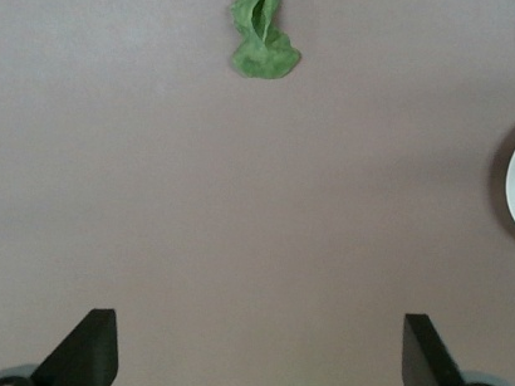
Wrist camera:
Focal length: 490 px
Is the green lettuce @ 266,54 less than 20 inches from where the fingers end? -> Yes
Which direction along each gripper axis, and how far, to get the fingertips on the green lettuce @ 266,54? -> 0.7 inches to the left; 5.5 inches up; 16.2 inches forward
